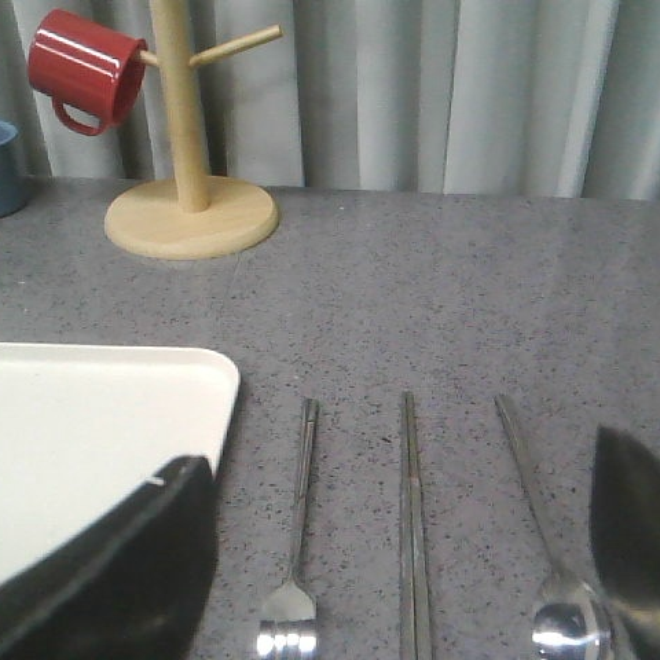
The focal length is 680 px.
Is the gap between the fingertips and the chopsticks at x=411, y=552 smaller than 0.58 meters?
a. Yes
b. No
a
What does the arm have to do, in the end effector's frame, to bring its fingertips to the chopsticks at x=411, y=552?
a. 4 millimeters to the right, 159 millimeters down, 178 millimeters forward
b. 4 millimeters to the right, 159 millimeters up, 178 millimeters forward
a
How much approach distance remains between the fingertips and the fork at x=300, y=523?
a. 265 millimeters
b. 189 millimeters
b
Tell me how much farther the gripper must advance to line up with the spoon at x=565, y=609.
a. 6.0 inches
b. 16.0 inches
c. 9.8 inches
a
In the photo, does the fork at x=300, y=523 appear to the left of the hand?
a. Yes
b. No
a
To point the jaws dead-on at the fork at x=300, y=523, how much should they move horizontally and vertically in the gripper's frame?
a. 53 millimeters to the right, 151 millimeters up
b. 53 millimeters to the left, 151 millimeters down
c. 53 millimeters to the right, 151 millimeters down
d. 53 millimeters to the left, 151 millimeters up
b
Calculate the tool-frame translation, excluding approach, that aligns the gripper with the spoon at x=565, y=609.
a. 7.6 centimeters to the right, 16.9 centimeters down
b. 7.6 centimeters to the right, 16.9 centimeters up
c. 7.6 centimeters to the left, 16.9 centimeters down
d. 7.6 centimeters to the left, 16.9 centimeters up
a
